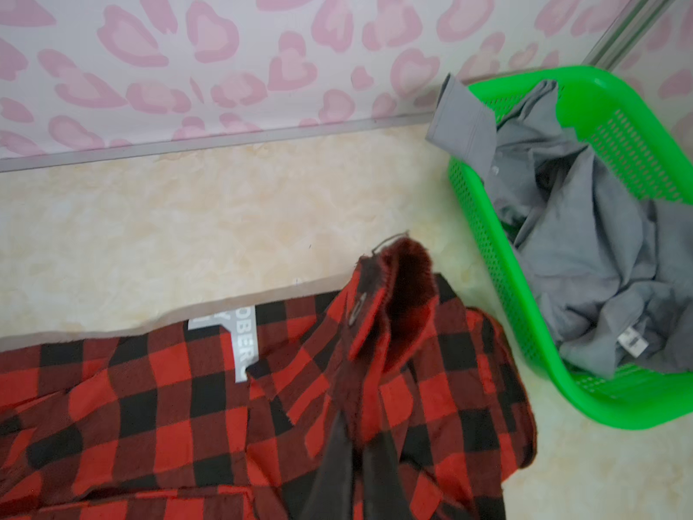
**Question:** Say the depth of pixel column 278, row 436. I need it in cm. Roughly is fine. Write numbers in words.
**Answer:** Thirty centimetres.

**Question:** How far is pixel column 380, row 237 from me, looking through this camera, in cm? Roughly is fine. Write numbers in words.
**Answer:** Forty centimetres.

**Question:** Tell me which of pixel column 332, row 307 and pixel column 187, row 99 is more distant from the lens.
**Answer:** Pixel column 187, row 99.

**Question:** depth from camera for pixel column 291, row 50
I need it in cm. Roughly is fine. Write numbers in words.
**Answer:** Thirty-seven centimetres.

**Question:** is pixel column 291, row 496 further away than 50 centimetres from cam
Answer yes or no.
**Answer:** No.

**Question:** depth of pixel column 226, row 409
I need it in cm. Roughly is fine. Write numbers in words.
**Answer:** Thirty-one centimetres.

